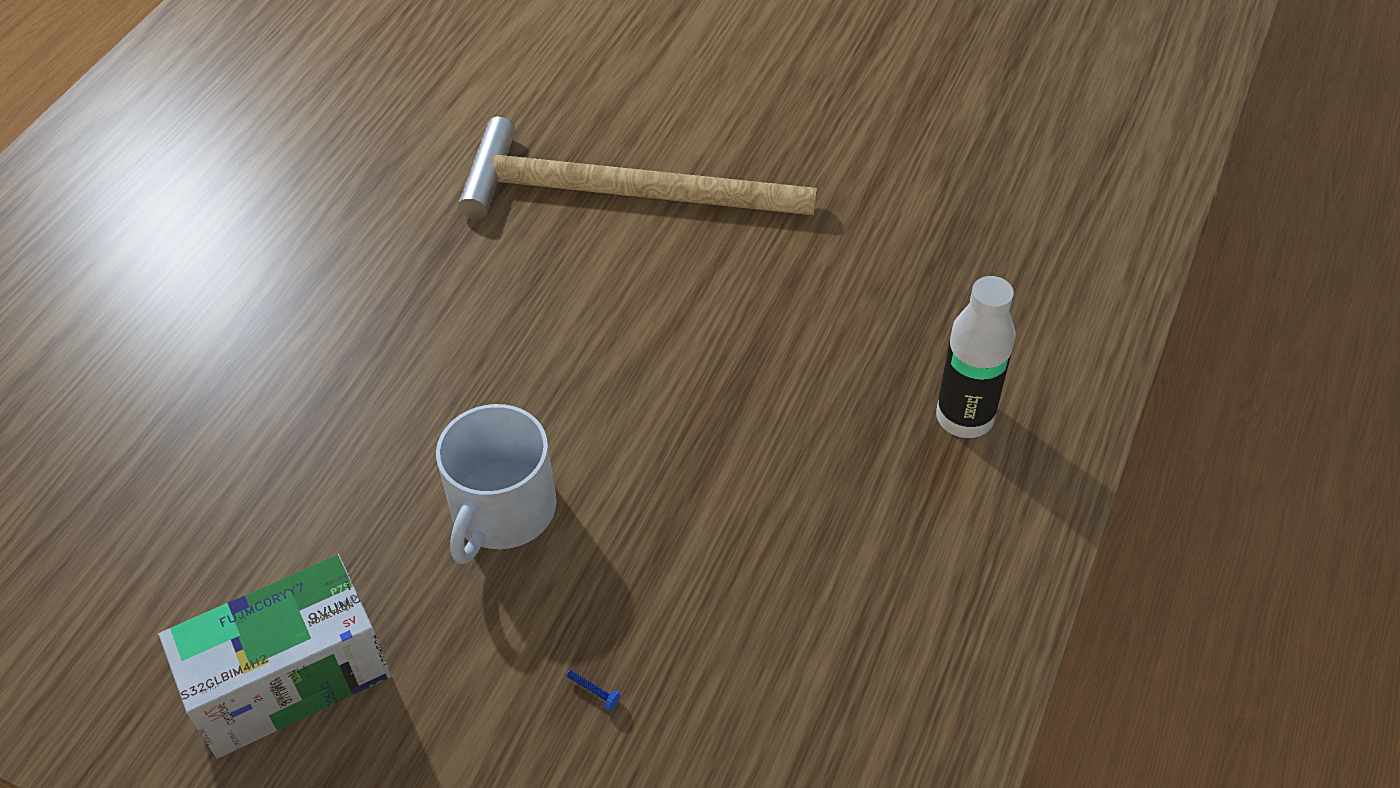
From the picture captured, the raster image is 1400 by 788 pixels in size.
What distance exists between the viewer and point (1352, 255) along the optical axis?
2.302 metres

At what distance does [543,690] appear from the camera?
3.414 ft

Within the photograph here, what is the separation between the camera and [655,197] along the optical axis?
1.331m

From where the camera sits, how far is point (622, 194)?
4.381 feet

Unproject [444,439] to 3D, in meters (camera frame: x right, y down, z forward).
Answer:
(-0.191, 0.034, 1.088)

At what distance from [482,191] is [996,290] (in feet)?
1.623

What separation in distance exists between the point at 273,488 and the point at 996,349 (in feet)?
1.876

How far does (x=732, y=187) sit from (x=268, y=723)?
2.005 feet

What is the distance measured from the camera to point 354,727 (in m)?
1.025

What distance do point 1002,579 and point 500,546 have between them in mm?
380

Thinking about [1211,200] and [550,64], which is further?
[550,64]

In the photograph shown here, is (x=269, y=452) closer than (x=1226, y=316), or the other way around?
(x=269, y=452)

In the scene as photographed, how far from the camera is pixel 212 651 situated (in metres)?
0.980

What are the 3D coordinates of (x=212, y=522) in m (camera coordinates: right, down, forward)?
(-0.379, 0.100, 1.131)

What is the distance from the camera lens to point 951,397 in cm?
114.4

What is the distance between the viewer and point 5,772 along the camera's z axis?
100.7 centimetres

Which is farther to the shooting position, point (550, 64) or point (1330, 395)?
point (1330, 395)
